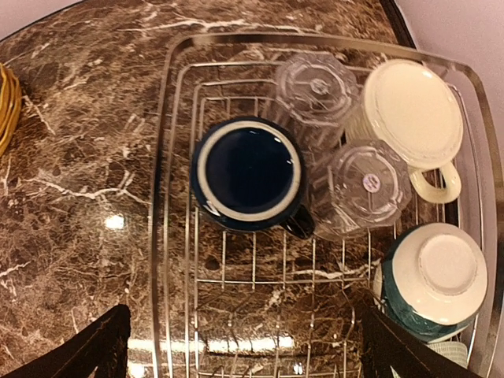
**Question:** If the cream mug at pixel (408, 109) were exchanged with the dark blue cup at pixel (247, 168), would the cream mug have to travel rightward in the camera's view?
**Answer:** no

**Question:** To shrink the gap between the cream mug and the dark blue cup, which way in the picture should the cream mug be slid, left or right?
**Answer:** left

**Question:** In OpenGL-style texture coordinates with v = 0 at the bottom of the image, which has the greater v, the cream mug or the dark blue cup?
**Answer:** the cream mug

